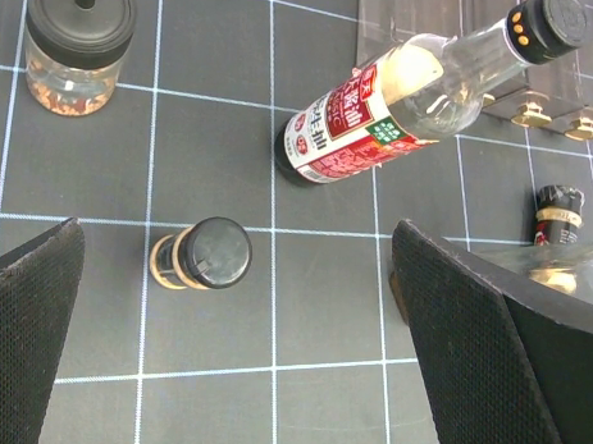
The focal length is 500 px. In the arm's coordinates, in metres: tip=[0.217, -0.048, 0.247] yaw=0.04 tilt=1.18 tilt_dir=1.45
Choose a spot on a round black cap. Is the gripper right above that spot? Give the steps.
Round black cap: at (81, 17)
Going straight down, the gripper lands at: (117, 275)
Offset right in the picture ≈ -0.046 m
Offset up in the picture ≈ 0.134 m
Picture right, in the arm's axes = (cos(yaw), sin(yaw)) = (cos(0.04), sin(0.04)) = (0.999, 0.040)
Picture up, in the arm's axes = (-sin(yaw), cos(yaw)) = (-0.040, 0.999)
Move = offset right × picture right + offset up × picture up = -0.046 × (0.999, 0.040) + 0.134 × (-0.040, 0.999) = (-0.051, 0.132) m
Goal = tip + move = (0.217, -0.048) + (-0.051, 0.132) = (0.166, 0.084) m
Length of the move = √((-0.051)² + 0.132²) = 0.142 m
Lined up (within 0.02 m)? 0.142 ≥ 0.02, so no
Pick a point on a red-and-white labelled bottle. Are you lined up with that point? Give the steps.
Red-and-white labelled bottle: at (419, 94)
Going straight down, the gripper lands at: (117, 275)
Offset right in the picture ≈ 0.135 m
Offset up in the picture ≈ 0.093 m
Picture right, in the arm's axes = (cos(yaw), sin(yaw)) = (cos(0.04), sin(0.04)) = (0.999, 0.040)
Picture up, in the arm's axes = (-sin(yaw), cos(yaw)) = (-0.040, 0.999)
Move = offset right × picture right + offset up × picture up = 0.135 × (0.999, 0.040) + 0.093 × (-0.040, 0.999) = (0.131, 0.098) m
Goal = tip + move = (0.217, -0.048) + (0.131, 0.098) = (0.348, 0.050) m
Length of the move = √(0.131² + 0.098²) = 0.164 m
Lined up (within 0.02 m)? 0.164 ≥ 0.02, so no
